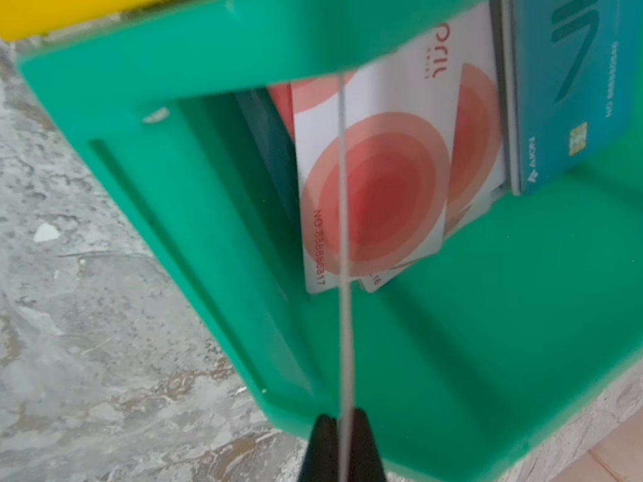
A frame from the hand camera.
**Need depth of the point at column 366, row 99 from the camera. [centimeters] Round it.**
Estimated at 11 centimeters.

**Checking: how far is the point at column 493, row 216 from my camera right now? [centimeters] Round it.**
It's roughly 16 centimeters from the lens.

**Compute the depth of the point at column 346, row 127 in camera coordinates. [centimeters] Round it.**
The camera is 11 centimeters from the point at column 346, row 127.

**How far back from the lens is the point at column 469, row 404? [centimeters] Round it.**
It's roughly 12 centimeters from the lens.

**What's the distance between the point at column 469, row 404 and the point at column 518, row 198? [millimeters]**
Looks like 79 millimeters.

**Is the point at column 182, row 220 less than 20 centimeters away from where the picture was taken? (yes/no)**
Yes

